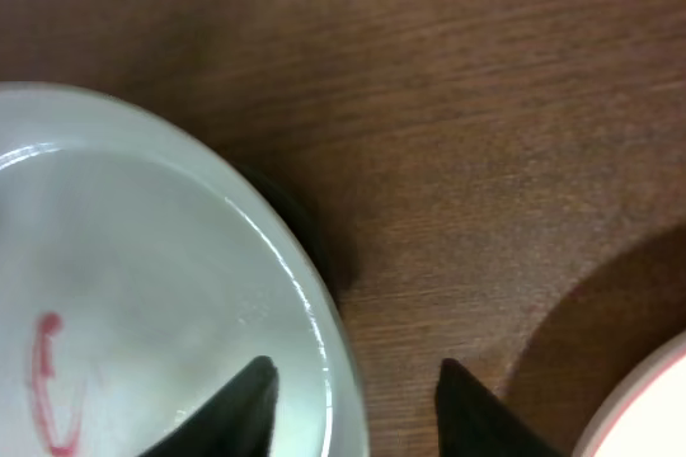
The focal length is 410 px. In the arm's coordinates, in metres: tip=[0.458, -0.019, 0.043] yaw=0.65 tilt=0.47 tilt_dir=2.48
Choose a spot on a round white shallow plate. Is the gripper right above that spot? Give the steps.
Round white shallow plate: at (135, 279)
Going straight down, the gripper lands at: (372, 329)
Error right in the picture ≈ -0.077 m
Error up in the picture ≈ 0.019 m
Picture right, in the arm's axes = (cos(yaw), sin(yaw)) = (cos(0.65), sin(0.65)) = (0.796, 0.605)
Picture up, in the arm's axes = (-sin(yaw), cos(yaw)) = (-0.605, 0.796)
Move = error right × picture right + error up × picture up = -0.077 × (0.796, 0.605) + 0.019 × (-0.605, 0.796) = (-0.073, -0.031) m
Target = tip + move = (0.458, -0.019) + (-0.073, -0.031) = (0.385, -0.050) m
Distance to move = √((-0.073)² + (-0.031)²) = 0.079 m
Lined up (within 0.02 m)? 0.079 ≥ 0.02, so no
